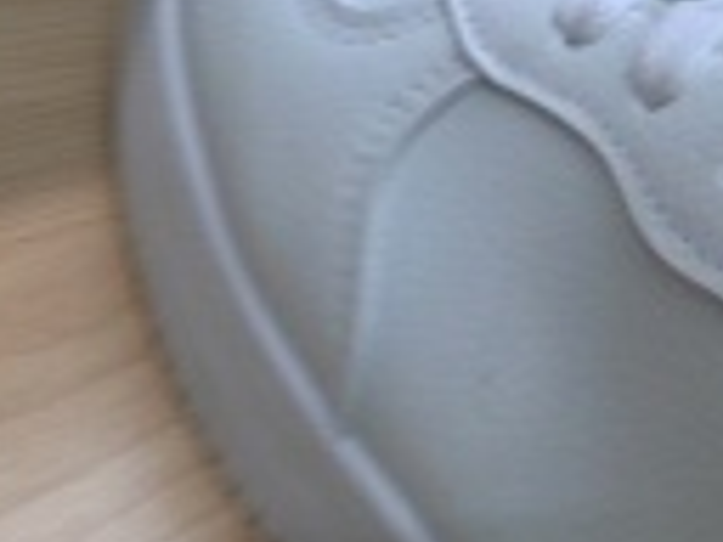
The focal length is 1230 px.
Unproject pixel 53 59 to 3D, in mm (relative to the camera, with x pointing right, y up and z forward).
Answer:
(-54, 37, 217)

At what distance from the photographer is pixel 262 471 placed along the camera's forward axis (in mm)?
170

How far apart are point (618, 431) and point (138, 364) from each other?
8.3 centimetres

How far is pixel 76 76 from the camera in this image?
8.52 inches

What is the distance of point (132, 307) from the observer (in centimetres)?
19.1

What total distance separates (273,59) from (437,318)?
0.05 meters

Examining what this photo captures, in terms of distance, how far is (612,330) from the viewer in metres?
0.13

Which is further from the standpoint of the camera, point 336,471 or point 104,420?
point 104,420

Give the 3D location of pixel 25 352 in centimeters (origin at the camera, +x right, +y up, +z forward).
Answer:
(-4.9, -1.2, 18.1)

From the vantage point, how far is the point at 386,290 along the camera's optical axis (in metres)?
0.15

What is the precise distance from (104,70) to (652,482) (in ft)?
0.43

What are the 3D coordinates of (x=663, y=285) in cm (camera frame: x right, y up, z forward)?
(3.2, -0.1, 12.9)

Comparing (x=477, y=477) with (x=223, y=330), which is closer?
(x=477, y=477)

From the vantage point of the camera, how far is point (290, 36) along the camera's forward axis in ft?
0.56

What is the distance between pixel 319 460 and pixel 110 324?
0.05 meters

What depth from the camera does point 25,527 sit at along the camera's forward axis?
165 millimetres

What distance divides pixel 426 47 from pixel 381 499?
58 mm

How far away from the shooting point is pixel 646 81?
0.454 ft

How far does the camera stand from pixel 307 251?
160 millimetres

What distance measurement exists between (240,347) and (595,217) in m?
0.06
